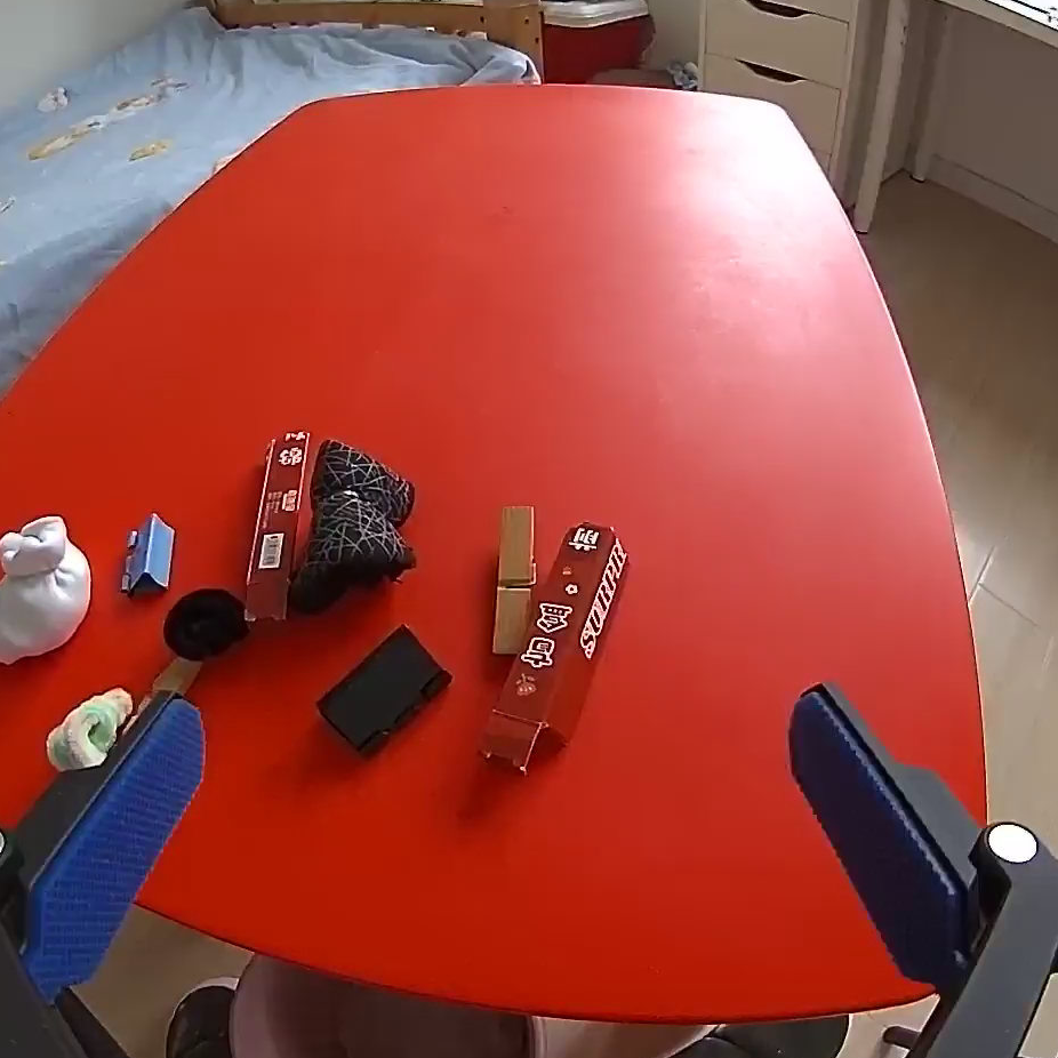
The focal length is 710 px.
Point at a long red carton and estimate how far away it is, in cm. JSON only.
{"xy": [571, 602], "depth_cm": 23.3}
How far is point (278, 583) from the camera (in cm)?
24.9
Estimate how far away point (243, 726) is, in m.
0.227
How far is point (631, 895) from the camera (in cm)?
18.1
